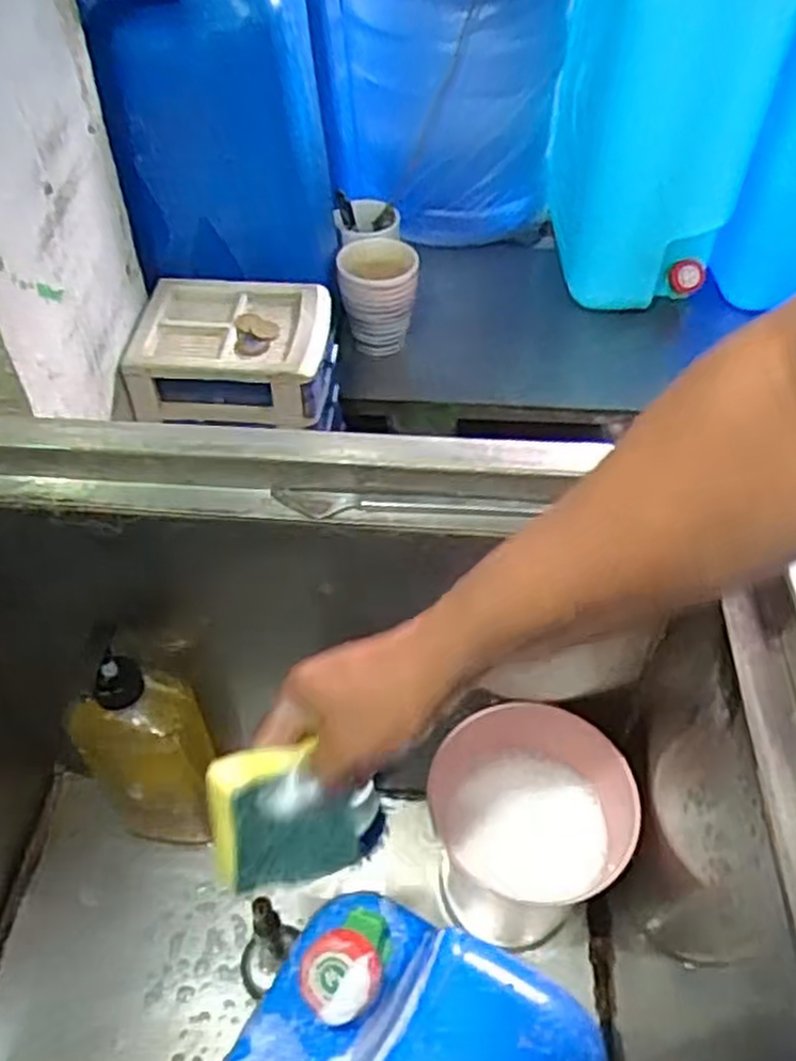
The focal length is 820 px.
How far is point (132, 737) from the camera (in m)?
0.634
